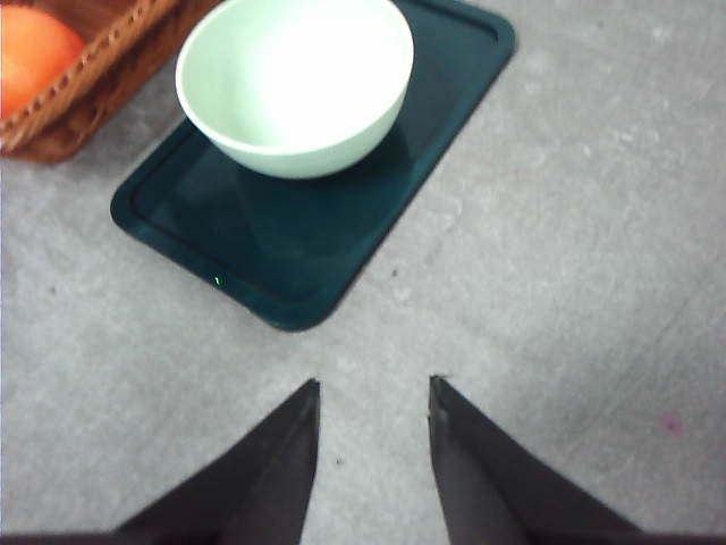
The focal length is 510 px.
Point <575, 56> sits 14.0 in from the camera.
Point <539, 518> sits 2.7 in from the camera.
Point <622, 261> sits 11.4 in from the camera.
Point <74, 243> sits 12.7 in from the camera.
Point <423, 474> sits 9.9 in from the camera.
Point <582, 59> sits 13.9 in from the camera.
